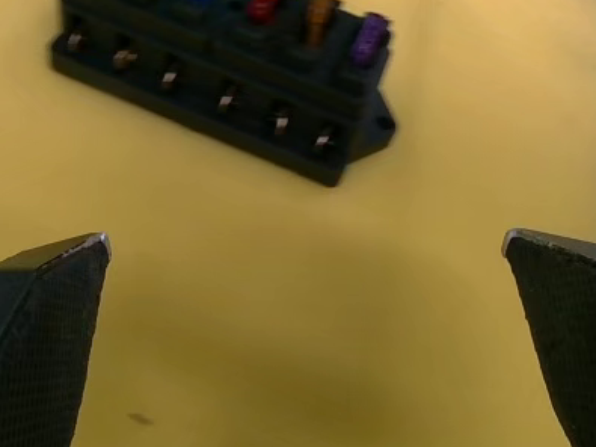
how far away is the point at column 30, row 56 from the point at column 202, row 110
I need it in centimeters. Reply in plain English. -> The vector from the point at column 202, row 110 to the point at column 30, row 56 has a length of 5.7 cm.
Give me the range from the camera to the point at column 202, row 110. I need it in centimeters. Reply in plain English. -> From where the picture was taken, the point at column 202, row 110 is about 16.5 cm away.
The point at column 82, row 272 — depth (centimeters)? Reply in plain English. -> The point at column 82, row 272 lies at roughly 8.7 cm from the camera.
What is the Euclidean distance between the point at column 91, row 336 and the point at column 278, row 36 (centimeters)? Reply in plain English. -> The Euclidean distance from the point at column 91, row 336 to the point at column 278, row 36 measures 9.8 cm.
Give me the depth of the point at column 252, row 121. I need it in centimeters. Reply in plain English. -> The camera depth at the point at column 252, row 121 is 16.8 cm.
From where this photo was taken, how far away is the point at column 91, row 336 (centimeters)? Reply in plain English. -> As far as I can tell, the point at column 91, row 336 is 9.1 cm from the camera.
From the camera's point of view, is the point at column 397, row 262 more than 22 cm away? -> no
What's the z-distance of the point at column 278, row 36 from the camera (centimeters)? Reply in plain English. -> As far as I can tell, the point at column 278, row 36 is 15.7 cm from the camera.
